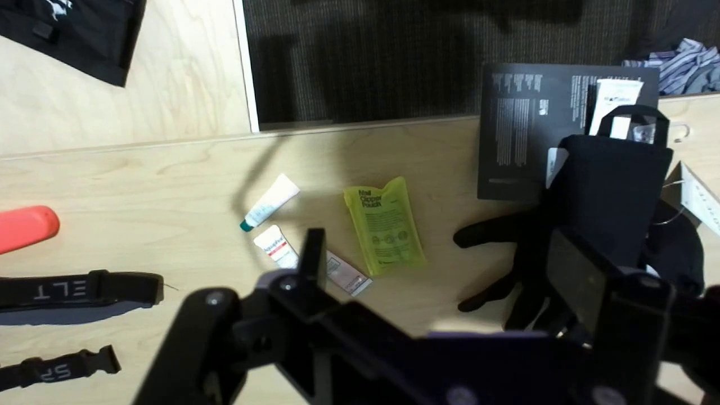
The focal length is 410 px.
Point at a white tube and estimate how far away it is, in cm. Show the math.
Location: (271, 201)
Edge pixels: (240, 225), (291, 181)
Size in pixels = √((291 − 240)² + (225 − 181)²) = 67 px
True size ≈ 7.1 cm
Distance from the camera = focal length × true size / size in pixels = 410 × 7.1 / 67 = 43.4 cm
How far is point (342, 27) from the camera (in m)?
1.11
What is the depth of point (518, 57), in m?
1.11
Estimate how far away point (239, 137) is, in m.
0.40
